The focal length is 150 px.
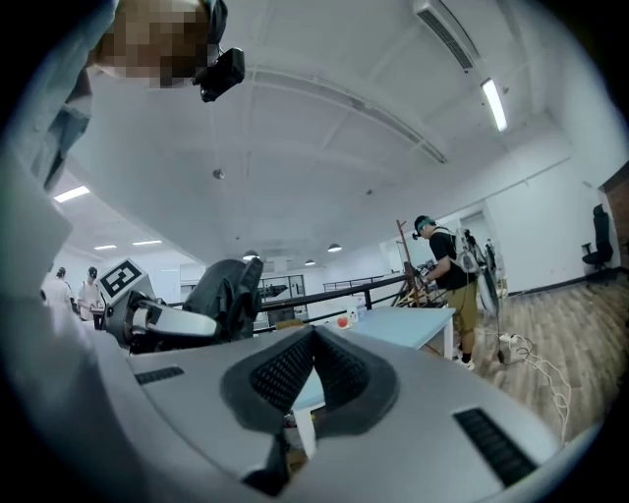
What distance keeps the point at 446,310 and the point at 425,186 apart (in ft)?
12.753

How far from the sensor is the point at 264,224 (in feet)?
14.965

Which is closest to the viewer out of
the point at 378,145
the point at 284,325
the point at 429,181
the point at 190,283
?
the point at 284,325

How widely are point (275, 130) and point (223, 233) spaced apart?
11.514ft

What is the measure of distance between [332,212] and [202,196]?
376.4 centimetres

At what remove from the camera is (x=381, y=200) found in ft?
14.523

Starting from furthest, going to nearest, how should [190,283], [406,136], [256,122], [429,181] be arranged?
[190,283]
[429,181]
[406,136]
[256,122]

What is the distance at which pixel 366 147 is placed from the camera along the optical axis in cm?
260.1

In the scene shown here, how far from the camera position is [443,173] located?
9.201 feet

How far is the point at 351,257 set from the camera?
6094 mm

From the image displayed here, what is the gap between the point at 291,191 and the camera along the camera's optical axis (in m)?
3.582

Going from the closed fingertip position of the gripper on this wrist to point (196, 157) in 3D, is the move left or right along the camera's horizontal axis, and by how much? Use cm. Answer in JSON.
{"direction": "left", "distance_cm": 210.7}

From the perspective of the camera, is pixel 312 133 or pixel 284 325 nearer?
pixel 284 325

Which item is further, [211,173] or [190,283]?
[190,283]

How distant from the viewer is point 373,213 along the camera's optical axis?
187.21 inches

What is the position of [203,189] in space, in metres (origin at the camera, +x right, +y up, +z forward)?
(-2.433, 1.352, 2.596)

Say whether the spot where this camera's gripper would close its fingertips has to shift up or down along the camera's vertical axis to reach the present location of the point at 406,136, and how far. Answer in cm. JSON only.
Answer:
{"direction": "up", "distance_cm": 222.6}

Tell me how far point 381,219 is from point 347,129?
123.70 inches

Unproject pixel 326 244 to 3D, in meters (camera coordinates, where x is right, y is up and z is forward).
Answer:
(0.447, 0.337, 6.551)

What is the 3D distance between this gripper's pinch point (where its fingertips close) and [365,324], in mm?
1093

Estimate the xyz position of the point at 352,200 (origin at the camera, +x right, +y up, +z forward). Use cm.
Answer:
(112.8, 161.3, 447.8)

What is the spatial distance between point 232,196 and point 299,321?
337.5cm

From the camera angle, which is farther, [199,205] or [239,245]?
[239,245]

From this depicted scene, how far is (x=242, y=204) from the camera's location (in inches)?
138.08

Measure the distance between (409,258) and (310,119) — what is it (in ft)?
8.299

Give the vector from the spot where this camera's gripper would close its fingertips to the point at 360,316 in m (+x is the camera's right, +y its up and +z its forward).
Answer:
(0.358, -0.475, 1.007)

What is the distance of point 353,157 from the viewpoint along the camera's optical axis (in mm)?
2853
